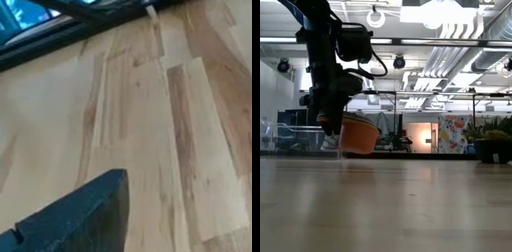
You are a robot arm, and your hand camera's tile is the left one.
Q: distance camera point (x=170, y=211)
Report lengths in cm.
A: 35.2 cm.
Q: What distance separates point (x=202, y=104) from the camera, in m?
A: 0.452 m.
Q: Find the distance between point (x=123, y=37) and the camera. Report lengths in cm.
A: 70.4 cm.
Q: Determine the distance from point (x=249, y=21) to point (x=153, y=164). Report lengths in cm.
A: 25.6 cm.
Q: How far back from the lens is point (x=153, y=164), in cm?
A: 41.1 cm.
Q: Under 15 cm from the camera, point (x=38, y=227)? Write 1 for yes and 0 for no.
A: 1
